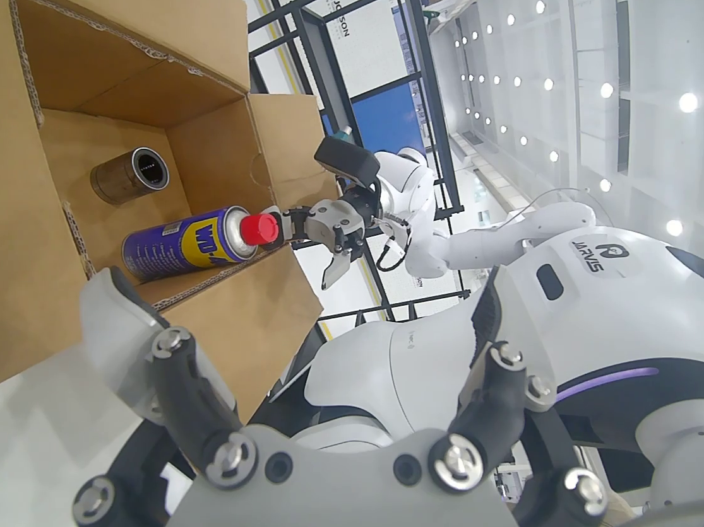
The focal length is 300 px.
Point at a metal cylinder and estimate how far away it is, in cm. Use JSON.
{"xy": [138, 173], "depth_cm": 32.7}
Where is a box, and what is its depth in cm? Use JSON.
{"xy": [110, 43], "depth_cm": 24.9}
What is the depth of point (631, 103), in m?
3.258
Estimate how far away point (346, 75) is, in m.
2.871
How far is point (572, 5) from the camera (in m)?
3.575
